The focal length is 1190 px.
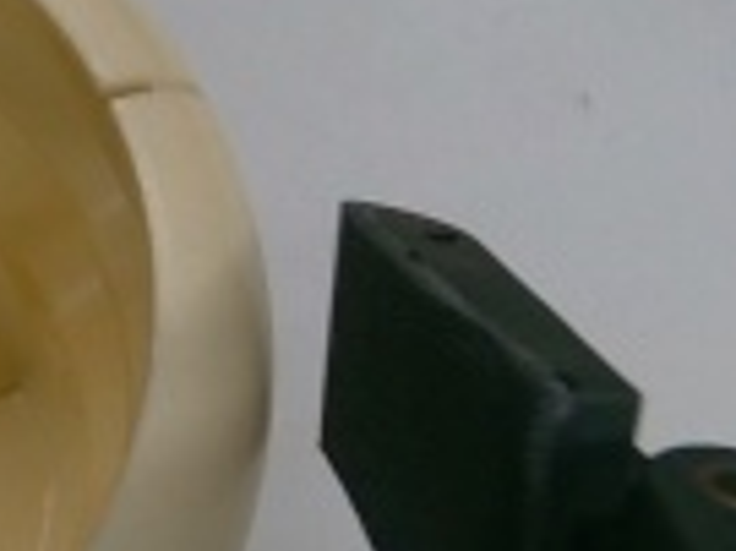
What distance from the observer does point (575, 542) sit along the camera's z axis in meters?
0.083

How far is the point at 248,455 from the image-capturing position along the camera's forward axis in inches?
3.50

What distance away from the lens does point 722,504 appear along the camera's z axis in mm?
79

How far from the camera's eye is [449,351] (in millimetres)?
91

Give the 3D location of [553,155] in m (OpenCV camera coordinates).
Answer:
(0.032, -0.022, 0.235)

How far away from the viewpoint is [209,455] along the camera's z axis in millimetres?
89

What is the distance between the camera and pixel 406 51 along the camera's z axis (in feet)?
0.760

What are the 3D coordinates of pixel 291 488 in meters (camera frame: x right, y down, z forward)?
(-0.013, 0.035, 0.196)

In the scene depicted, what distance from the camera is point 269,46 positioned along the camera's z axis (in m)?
0.222

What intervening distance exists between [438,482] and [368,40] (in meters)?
0.150

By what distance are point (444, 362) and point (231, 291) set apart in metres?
0.017

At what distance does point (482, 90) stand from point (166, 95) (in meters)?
0.145

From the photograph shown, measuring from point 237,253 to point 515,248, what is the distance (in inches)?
5.45

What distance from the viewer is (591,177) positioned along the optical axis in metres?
0.236

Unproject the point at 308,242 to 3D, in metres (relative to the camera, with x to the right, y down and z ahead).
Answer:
(-0.011, -0.006, 0.212)

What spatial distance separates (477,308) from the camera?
9.0 centimetres

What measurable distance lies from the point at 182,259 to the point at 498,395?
0.027 metres
